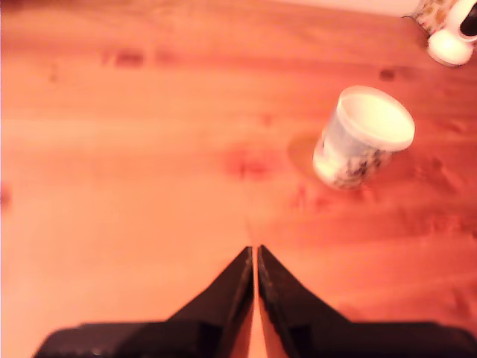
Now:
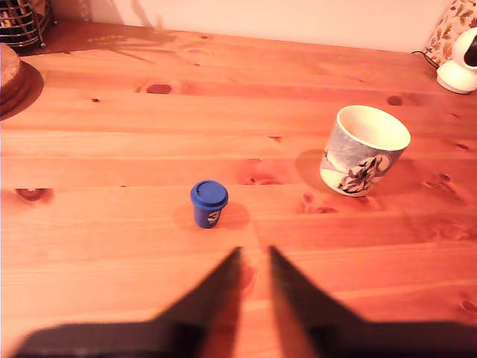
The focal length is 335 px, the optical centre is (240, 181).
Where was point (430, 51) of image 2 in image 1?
[421, 16]
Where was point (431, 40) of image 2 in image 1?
[422, 4]
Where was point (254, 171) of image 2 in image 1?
[243, 161]
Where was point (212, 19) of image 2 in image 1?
out of view
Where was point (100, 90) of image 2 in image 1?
[58, 63]
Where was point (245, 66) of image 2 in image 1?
[227, 30]
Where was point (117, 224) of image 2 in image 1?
[92, 232]
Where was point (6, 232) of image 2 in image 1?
out of view
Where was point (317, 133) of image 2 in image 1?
[308, 114]
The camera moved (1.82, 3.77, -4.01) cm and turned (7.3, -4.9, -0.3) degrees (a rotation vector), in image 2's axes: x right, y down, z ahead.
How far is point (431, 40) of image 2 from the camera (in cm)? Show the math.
Same point in image 1: (422, 4)
Lens distortion: small
Without the rotation = (422, 4) rotated by (-7.3, 4.9, 0.3) degrees = (450, 49)
Disparity in x = 450 − 431 = 19 px
Pixels from centre = 450 − 240 = 210 px
Depth = (focal length × move right − pixels from centre × move ahead) / disparity = (335 × 1.82 − 210 × (-4.01)) / 19 = (609.7 − (-842.1)) / 19 = 1451.8 / 19 = 76.4 cm
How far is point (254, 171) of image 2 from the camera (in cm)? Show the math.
Same point in image 1: (243, 161)
Lens distortion: small
Without the rotation = (243, 161) rotated by (-7.3, 4.9, 0.3) degrees = (272, 204)
Disparity in y = 204 − 171 = 33 px
Pixels from centre = 204 − 181 = 23 px
Depth = (focal length × move down − pixels from centre × move ahead) / disparity = (335 × 3.77 − 23 × (-4.01)) / 33 = (1262.95 − (-92.23)) / 33 = 1355.18 / 33 = 41.1 cm
